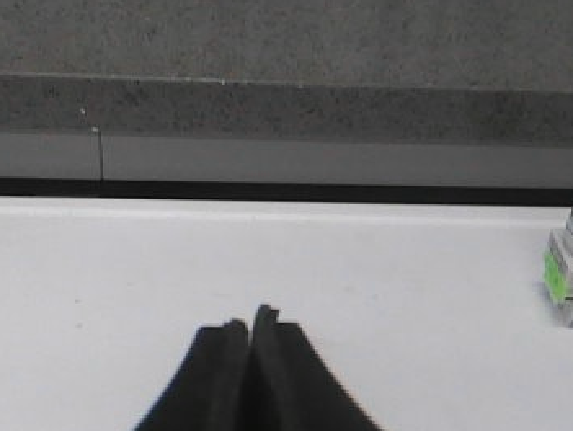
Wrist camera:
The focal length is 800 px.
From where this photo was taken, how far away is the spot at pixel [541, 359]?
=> Around 18.1 in.
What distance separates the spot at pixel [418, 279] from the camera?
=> Around 19.9 in.
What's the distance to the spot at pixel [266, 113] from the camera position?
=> Around 19.8 in.
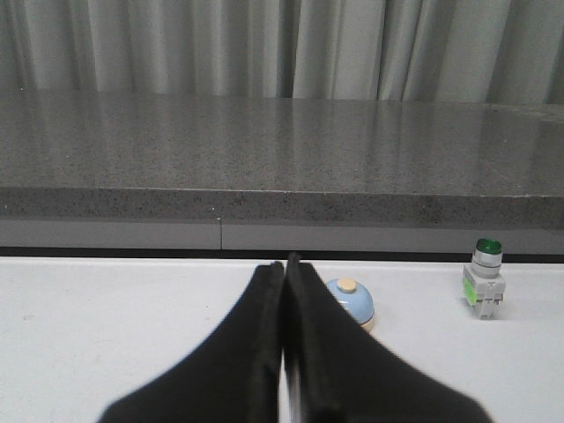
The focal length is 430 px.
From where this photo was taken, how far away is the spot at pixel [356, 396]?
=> Around 2.4 in.
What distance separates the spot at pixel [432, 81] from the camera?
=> Around 46.2 in.
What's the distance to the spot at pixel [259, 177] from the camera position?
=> Around 22.0 in.
